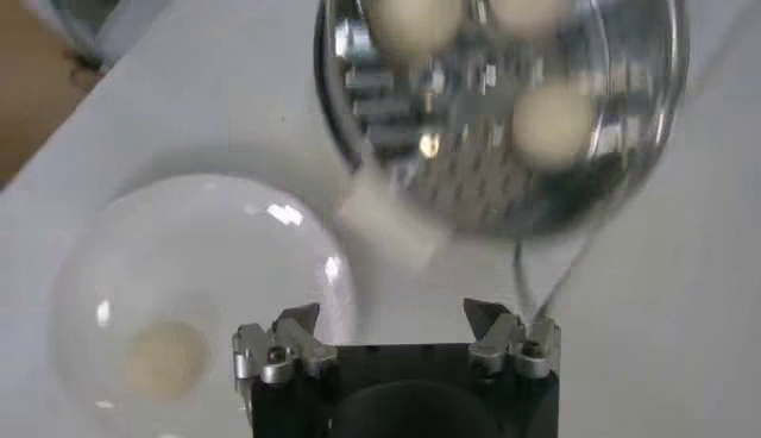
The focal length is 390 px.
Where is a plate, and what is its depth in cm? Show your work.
Pixel: (207, 252)
Edges: (55, 306), (354, 306)
Apparent span = 354 - 55 = 299 px
True span ≈ 30.9 cm
Distance = focal length · true span / apparent span = 390 · 30.9 / 299 = 40.3 cm
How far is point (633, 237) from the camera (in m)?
0.553
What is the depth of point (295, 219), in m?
0.447
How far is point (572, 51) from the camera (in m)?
0.372
